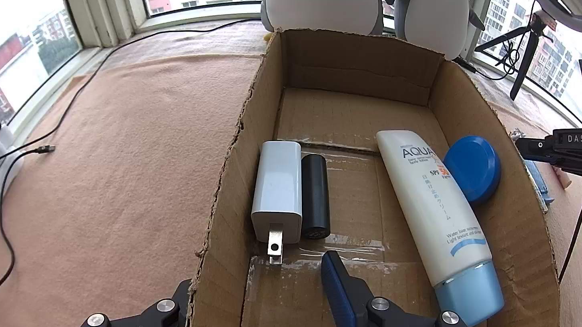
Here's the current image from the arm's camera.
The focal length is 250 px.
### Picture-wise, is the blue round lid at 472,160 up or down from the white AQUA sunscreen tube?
Up

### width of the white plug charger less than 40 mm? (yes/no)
Yes

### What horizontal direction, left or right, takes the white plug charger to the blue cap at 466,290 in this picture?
Right

